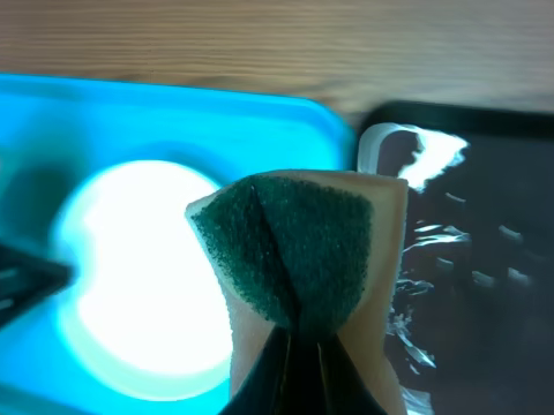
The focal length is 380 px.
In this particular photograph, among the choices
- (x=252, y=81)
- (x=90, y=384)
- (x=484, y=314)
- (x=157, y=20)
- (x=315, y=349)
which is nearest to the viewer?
(x=315, y=349)

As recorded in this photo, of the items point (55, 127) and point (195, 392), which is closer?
point (195, 392)

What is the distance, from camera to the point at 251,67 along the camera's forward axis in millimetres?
288

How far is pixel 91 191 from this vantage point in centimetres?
32.8

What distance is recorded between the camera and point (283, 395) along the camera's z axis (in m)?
0.063

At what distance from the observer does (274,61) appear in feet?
0.929

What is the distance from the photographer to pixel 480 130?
0.791 ft

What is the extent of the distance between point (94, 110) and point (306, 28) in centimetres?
19.2

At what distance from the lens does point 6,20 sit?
35.6 cm

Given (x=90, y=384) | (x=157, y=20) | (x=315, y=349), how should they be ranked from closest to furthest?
(x=315, y=349) → (x=157, y=20) → (x=90, y=384)

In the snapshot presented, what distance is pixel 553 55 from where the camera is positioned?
0.750ft

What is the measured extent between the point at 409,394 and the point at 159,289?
207mm

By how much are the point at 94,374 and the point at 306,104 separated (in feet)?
0.916

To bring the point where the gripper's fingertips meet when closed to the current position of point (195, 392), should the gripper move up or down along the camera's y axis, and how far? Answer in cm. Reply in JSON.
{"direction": "down", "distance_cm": 11.3}

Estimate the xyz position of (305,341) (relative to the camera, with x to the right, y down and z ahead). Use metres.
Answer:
(0.006, 0.030, 0.083)

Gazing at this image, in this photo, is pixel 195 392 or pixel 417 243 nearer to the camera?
pixel 417 243

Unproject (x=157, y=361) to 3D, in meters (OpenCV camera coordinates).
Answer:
(-0.097, 0.127, 0.314)

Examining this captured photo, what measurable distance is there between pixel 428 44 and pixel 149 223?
0.826ft

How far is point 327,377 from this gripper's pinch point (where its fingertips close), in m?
0.030

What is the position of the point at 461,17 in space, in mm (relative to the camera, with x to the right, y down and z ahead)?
(125, -129, 244)

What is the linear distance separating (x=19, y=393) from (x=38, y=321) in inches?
2.91

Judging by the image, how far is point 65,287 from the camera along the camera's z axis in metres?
0.323

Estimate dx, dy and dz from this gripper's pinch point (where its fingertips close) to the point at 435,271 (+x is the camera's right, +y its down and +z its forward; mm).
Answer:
(104, 10, 158)

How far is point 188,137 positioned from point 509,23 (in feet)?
0.798

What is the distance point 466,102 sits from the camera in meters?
0.245

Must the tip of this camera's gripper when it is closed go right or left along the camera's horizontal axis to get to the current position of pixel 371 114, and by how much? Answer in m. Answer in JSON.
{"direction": "right", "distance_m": 0.061}

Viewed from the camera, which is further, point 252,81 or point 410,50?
point 252,81
